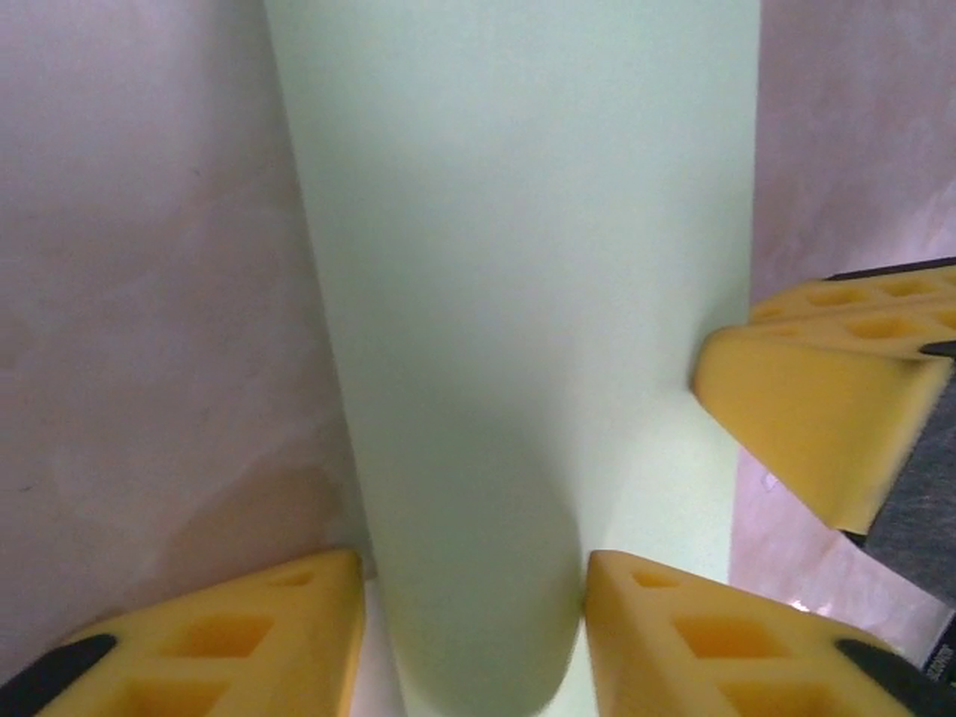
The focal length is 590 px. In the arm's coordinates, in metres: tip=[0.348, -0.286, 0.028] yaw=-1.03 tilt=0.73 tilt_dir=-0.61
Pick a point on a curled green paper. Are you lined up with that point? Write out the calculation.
Curled green paper: at (508, 299)
Where the gripper would land if lowered straight down: (473, 578)
Offset right in the image: about 0.002 m
Offset up in the image: about 0.044 m
Image right, in the arm's axes = (cos(yaw), sin(yaw)) = (cos(-1.03), sin(-1.03)) = (0.515, -0.857)
Image up, in the arm's axes = (-sin(yaw), cos(yaw)) = (0.857, 0.515)
Move = offset right * image right + offset up * image up = 0.002 * (0.515, -0.857) + 0.044 * (0.857, 0.515) = (0.039, 0.021) m
Target = tip + move = (0.348, -0.286) + (0.039, 0.021) = (0.387, -0.265) m
Distance to move = sqrt(0.039^2 + 0.021^2) = 0.044 m
Lined up (within 0.02 m)? 0.044 >= 0.02, so no
